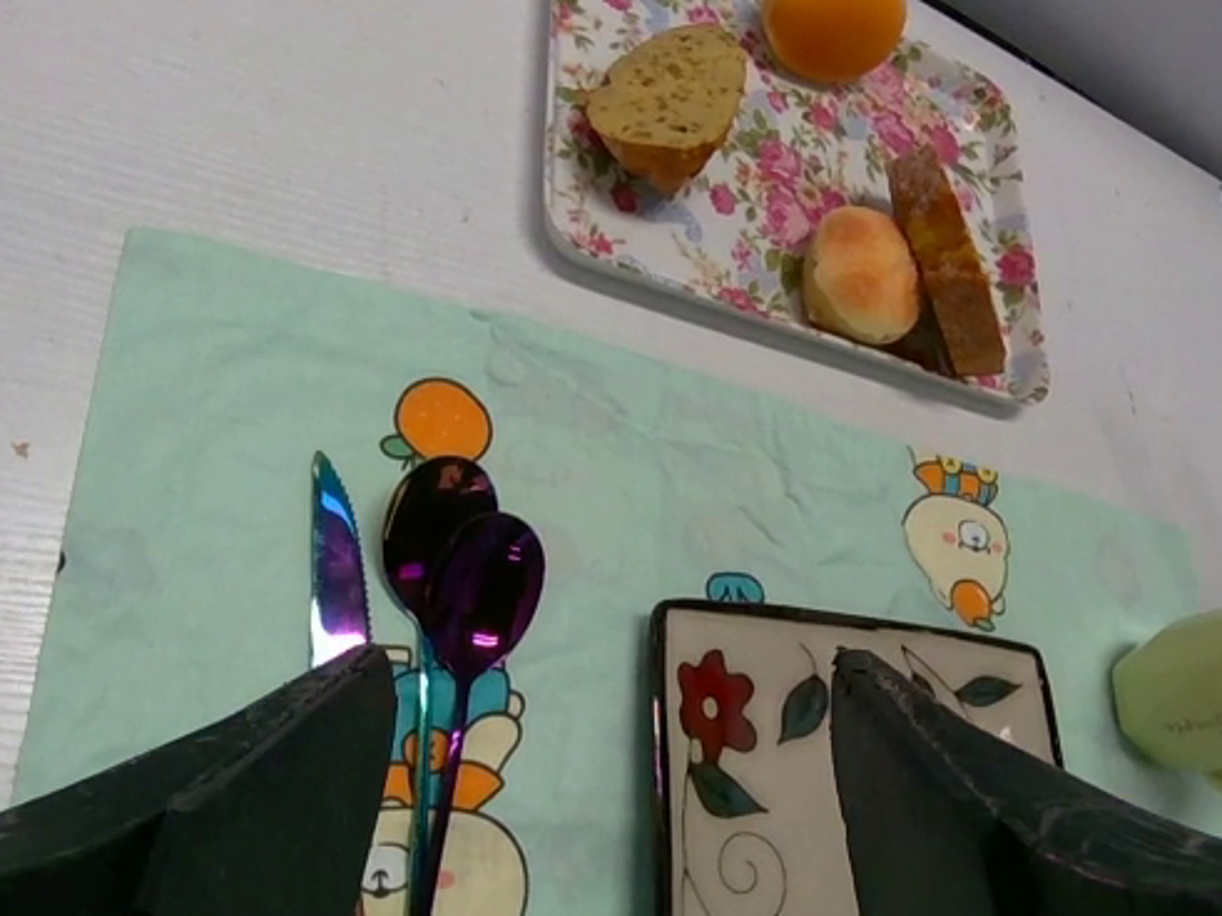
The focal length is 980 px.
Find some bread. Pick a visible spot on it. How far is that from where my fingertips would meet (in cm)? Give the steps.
Where the fingertips would meet: pixel (607, 669), depth ≈ 14.9 cm
Bread: pixel (857, 275), depth ≈ 43.4 cm
Forward = object depth - fingertip depth = 43.4 - 14.9 = 28.5 cm
Right of the fingertips ≈ 10.1 cm
Down from the fingertips ≈ -14.3 cm
Total distance = √(forward² + right² + down²) = √(28.5² + 10.1² + (-14.3)²) = 33.4 cm
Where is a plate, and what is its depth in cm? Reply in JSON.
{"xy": [807, 150], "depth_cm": 48.9}
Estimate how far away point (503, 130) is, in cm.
40.1
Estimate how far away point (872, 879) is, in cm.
12.0
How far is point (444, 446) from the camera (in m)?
0.349
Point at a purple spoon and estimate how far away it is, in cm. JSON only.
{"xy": [489, 576], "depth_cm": 31.9}
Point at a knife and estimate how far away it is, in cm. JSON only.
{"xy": [339, 606], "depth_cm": 31.4}
